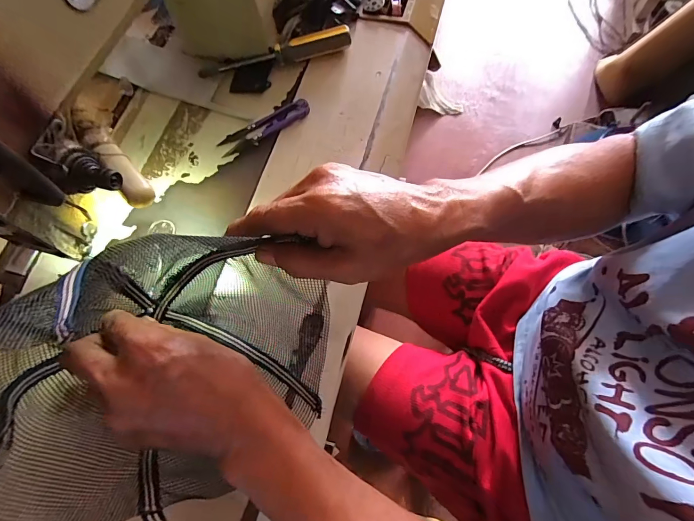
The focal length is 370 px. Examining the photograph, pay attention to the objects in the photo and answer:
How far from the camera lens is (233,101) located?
40.2 cm

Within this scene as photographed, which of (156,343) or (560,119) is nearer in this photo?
(156,343)

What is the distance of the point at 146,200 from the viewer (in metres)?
0.240

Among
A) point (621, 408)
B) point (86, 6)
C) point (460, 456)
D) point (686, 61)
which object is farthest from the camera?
point (686, 61)

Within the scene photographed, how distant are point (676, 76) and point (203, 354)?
153.2 centimetres

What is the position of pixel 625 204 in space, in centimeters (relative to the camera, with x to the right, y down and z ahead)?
(23.3, -4.7, 30.7)

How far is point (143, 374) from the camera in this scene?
0.679 feet

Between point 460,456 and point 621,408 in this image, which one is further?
point 460,456

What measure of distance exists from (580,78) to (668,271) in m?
1.510

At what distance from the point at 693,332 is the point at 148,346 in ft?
1.040

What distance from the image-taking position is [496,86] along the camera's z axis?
1.372 meters

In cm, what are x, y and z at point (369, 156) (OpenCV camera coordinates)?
(2.2, -10.4, 36.9)

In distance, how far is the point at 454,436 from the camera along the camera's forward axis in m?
0.378

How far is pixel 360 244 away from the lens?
20.6 centimetres

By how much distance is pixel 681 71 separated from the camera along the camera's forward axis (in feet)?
3.641

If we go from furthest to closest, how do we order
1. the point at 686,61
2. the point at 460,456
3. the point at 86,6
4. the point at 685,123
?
1. the point at 686,61
2. the point at 460,456
3. the point at 685,123
4. the point at 86,6

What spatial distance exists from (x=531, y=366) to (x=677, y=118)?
23.7 cm

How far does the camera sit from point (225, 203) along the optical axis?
0.360m

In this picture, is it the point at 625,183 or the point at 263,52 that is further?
the point at 263,52

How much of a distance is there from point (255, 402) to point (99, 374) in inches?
3.52

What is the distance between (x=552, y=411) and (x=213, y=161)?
38.5cm

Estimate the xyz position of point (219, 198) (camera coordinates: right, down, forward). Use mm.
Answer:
(-125, -61, 361)

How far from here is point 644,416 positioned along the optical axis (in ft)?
0.774
